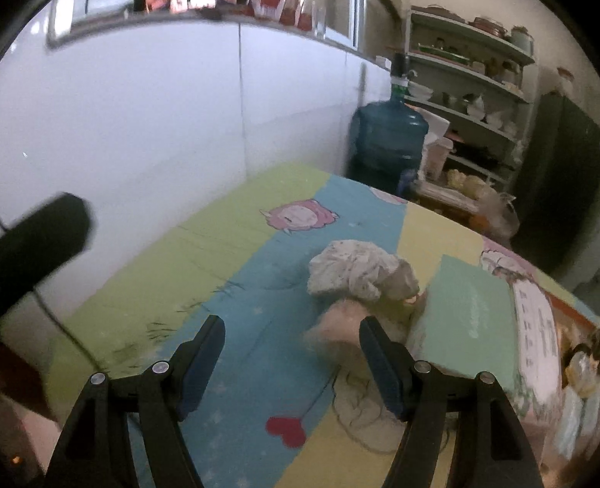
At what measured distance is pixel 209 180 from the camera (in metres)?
0.316

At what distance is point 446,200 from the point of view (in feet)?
2.463

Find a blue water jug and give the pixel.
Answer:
[387, 140]

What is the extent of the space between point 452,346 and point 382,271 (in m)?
0.064

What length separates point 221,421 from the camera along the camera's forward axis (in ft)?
0.383

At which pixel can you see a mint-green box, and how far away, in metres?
[468, 313], 0.109 metres

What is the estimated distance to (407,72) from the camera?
59.3 cm

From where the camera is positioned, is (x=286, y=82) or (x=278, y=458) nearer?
(x=278, y=458)

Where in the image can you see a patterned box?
(537, 332)

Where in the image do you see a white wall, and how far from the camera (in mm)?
(146, 128), 197 mm

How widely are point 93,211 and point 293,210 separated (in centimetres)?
24.2

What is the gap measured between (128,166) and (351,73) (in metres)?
0.709

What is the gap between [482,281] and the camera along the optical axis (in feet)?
0.418

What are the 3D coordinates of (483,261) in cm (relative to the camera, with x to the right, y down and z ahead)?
(24.0, 1.9, 24.0)

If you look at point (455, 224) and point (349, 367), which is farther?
point (455, 224)

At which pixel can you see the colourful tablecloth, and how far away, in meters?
[230,240], 0.256 meters

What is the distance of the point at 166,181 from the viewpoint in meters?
0.250

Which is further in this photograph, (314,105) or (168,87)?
(314,105)

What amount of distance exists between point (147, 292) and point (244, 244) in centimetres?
11.6

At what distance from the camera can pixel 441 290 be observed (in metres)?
0.125

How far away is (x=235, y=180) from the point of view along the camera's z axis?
367mm

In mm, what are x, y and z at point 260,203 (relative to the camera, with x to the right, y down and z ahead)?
(-53, -55, 315)
